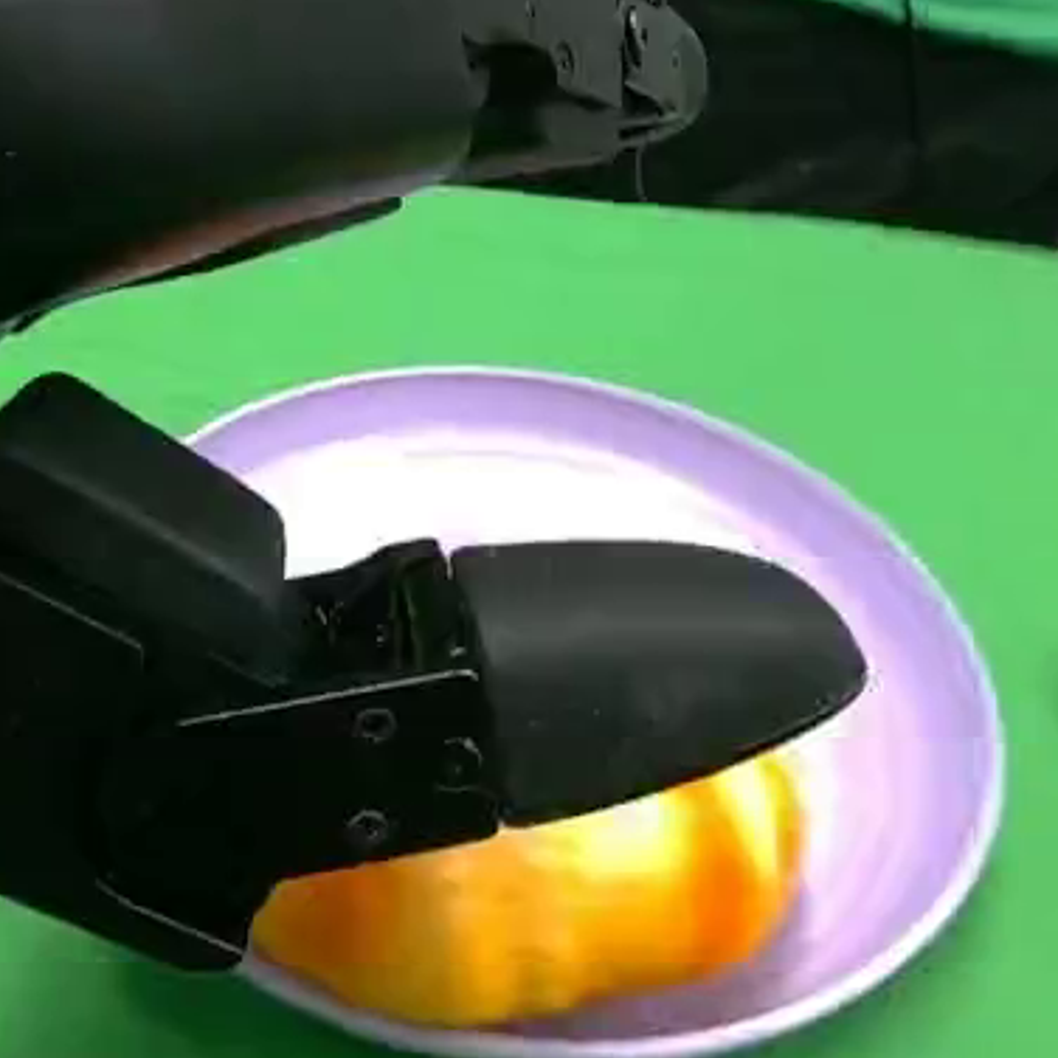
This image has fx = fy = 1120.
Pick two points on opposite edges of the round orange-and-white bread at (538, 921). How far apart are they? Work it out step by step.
Physical size ~ 8.4 cm
Opposite edges: (311, 983), (805, 849)
Size in pixels = sqrt((805 - 311)**2 + (983 - 849)**2) = 512 px
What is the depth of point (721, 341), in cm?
41.5
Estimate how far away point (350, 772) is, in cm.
10.2
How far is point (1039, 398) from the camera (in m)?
0.408
